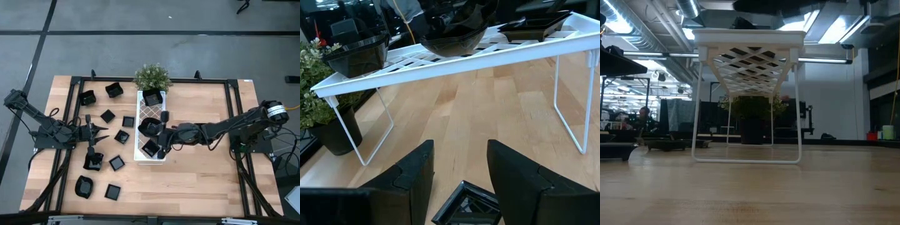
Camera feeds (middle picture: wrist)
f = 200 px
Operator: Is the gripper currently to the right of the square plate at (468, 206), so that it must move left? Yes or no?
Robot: No
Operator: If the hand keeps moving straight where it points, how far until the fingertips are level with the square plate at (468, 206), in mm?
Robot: 86 millimetres
